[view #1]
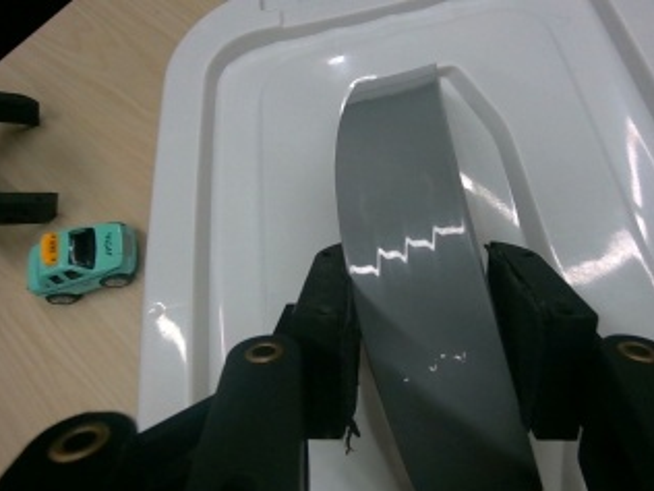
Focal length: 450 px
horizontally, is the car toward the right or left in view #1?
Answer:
left
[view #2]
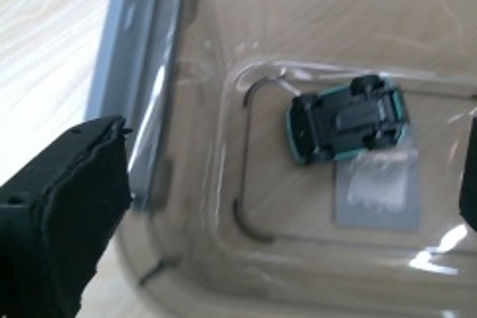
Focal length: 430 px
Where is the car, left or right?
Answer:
right
